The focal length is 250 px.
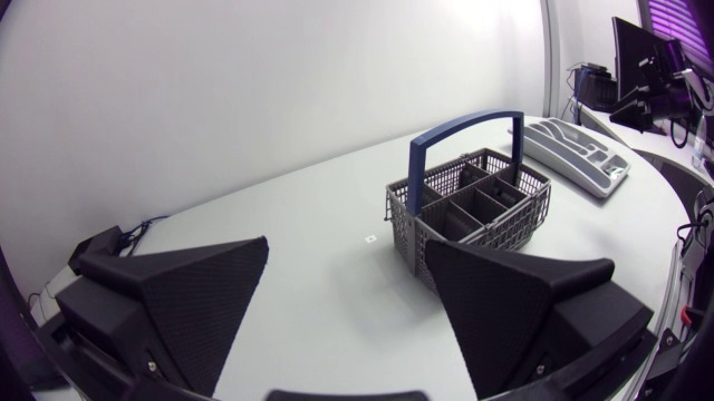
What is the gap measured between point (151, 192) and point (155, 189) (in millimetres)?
19

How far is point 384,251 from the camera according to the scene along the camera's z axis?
40.6 centimetres

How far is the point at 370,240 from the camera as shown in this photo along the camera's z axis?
1.425 ft

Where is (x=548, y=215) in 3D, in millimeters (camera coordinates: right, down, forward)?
(394, 66, 376)

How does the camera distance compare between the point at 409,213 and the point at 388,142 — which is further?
the point at 388,142

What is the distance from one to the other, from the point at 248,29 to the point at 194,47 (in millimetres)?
147

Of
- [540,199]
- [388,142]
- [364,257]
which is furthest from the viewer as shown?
[388,142]

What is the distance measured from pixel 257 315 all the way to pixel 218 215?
35.1 centimetres

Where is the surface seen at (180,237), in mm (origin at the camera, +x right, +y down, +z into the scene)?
(-417, 141, 525)

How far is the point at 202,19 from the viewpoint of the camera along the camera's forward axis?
465 millimetres

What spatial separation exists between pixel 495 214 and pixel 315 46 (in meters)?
0.60

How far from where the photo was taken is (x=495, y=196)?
340mm

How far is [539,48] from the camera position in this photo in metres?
0.92

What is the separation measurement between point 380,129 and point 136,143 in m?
0.76

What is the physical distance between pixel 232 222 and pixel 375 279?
14.73 inches

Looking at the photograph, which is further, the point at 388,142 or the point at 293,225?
the point at 388,142

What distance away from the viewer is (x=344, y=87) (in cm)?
70.0

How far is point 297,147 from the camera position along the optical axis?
72.5cm

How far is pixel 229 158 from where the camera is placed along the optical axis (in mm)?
658

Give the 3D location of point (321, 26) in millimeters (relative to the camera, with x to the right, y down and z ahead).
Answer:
(-67, -425, 596)

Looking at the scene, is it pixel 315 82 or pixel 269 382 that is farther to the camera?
pixel 315 82

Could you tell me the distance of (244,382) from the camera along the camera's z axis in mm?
227

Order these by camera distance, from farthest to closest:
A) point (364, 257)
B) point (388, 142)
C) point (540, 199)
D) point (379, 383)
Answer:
point (388, 142) > point (364, 257) > point (540, 199) > point (379, 383)
